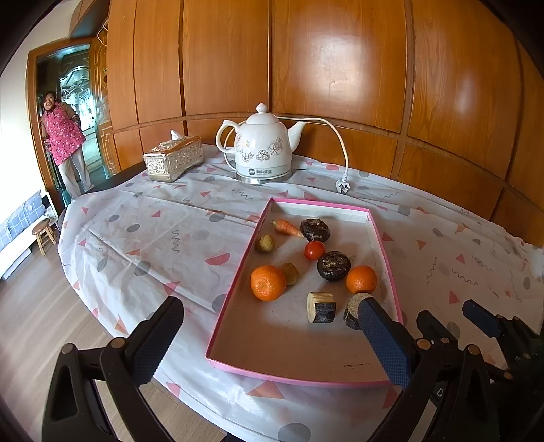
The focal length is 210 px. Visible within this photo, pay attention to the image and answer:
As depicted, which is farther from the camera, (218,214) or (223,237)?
(218,214)

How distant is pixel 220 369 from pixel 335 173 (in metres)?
0.52

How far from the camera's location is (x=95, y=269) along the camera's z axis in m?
0.27

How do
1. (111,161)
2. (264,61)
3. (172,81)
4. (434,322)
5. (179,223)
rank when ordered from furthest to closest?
(111,161)
(172,81)
(264,61)
(179,223)
(434,322)

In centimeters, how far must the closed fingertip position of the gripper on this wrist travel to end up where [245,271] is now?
13.1

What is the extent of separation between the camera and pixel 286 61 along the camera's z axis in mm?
427

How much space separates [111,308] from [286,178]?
474 millimetres

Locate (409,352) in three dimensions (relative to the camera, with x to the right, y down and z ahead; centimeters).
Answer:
(5.4, 4.5, 5.9)

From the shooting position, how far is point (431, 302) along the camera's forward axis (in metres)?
0.22

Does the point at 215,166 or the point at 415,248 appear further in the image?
the point at 215,166

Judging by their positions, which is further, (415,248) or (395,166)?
(395,166)

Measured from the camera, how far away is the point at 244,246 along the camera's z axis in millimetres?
319

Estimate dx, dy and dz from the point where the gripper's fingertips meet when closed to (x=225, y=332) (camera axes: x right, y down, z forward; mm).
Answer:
(-46, 64, 68)

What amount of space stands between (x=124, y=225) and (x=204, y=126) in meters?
0.49

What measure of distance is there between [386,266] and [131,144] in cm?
127.1

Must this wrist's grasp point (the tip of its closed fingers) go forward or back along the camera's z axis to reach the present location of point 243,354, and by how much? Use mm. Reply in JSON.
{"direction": "forward", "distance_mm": 53}

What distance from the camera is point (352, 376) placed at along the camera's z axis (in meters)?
0.16

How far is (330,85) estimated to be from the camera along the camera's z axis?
16.76 inches

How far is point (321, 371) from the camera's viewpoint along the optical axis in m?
0.17

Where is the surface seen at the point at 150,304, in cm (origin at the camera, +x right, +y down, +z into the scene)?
(-15.4, 8.7, 22.6)

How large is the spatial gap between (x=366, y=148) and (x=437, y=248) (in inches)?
12.62

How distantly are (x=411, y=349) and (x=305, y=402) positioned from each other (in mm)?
139

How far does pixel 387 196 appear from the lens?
0.46 metres

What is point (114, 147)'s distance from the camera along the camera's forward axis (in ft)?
3.28

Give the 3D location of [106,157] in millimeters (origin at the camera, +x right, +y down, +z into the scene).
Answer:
(-1957, -947, 1795)

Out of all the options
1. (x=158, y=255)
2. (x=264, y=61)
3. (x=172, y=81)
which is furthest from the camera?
(x=172, y=81)

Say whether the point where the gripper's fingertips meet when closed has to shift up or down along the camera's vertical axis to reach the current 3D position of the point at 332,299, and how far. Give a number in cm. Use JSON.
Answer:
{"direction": "down", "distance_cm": 2.8}
